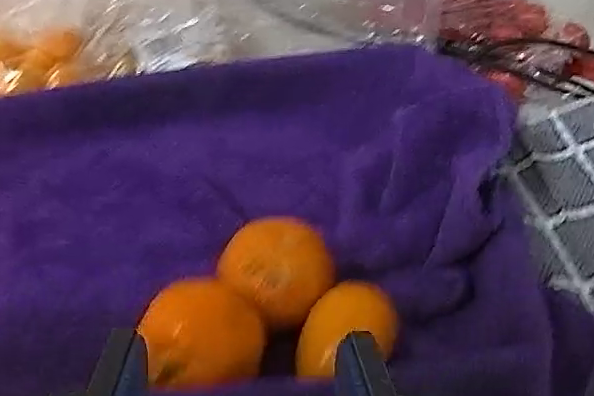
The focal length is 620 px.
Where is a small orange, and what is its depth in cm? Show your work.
Pixel: (354, 307)
Edges: (297, 344), (394, 309)
Apparent size = √((394 - 297)² + (344 - 309)²) = 103 px
Physical size ≈ 3.4 cm
Depth = focal length · physical size / apparent size = 620 · 3.4 / 103 = 20.5 cm
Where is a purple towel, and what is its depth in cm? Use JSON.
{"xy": [54, 208], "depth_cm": 30.7}
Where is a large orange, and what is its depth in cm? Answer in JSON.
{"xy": [276, 262], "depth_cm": 21.4}
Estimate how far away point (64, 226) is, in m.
0.30
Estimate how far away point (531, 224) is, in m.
0.25
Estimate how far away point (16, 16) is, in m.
0.39
